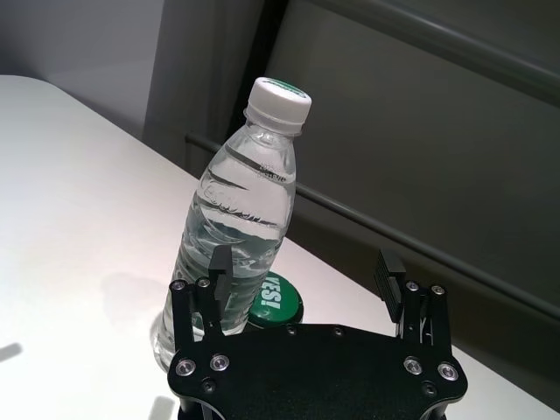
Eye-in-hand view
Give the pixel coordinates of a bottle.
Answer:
(231, 233)
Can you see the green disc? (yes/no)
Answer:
Yes.
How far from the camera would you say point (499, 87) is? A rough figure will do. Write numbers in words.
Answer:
Seventy-one centimetres.
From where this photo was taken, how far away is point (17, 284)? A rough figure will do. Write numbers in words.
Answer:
Twenty-eight centimetres.
